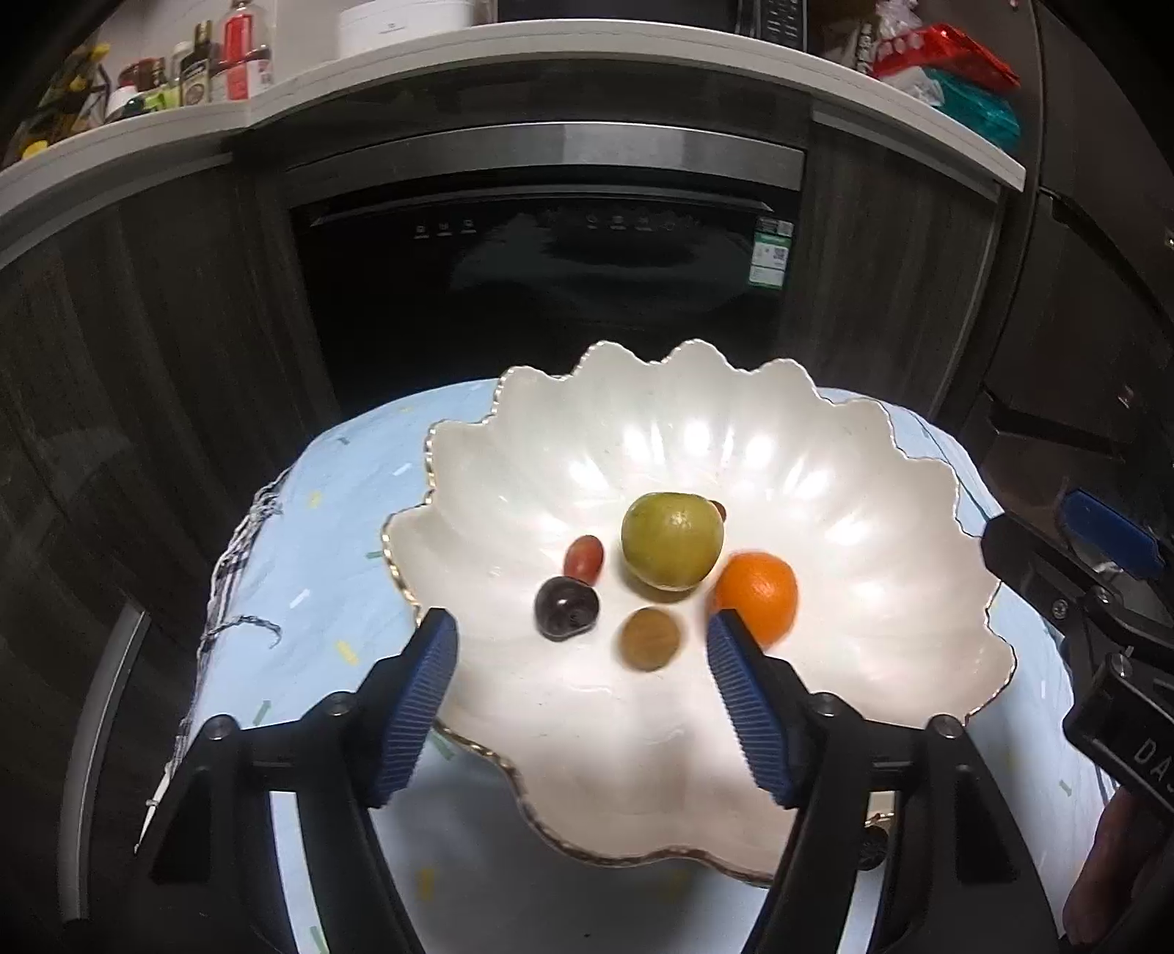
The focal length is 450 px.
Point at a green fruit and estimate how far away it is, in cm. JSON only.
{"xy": [670, 534], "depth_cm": 18.5}
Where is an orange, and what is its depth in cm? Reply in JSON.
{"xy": [756, 584], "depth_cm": 16.8}
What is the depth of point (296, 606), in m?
0.200
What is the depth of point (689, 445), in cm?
27.0
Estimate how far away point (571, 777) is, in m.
0.126
